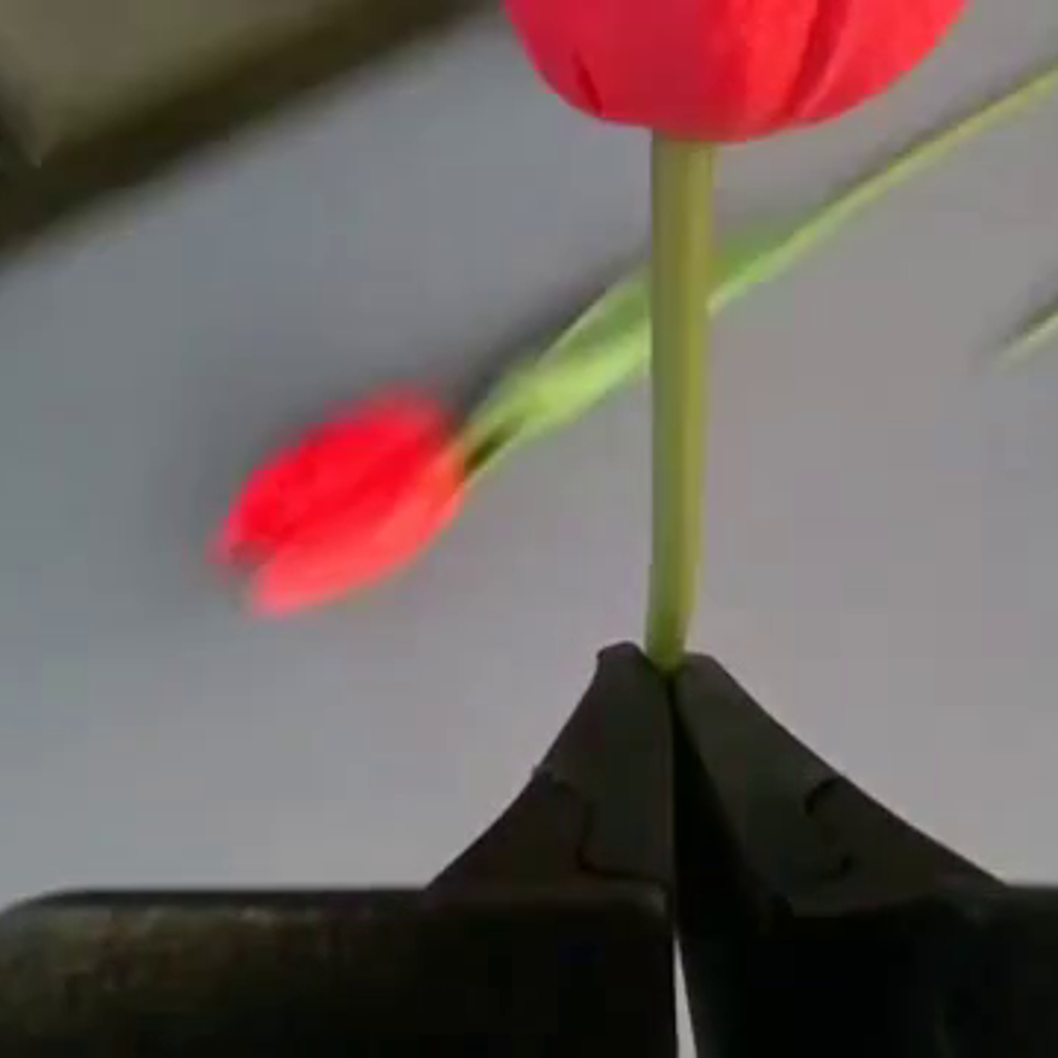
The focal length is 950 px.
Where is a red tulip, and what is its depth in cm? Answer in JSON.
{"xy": [345, 509], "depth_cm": 19.1}
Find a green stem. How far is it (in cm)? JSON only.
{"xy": [680, 160], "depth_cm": 8.0}
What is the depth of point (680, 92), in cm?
7.2
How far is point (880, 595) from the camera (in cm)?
25.8
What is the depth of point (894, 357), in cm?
25.7
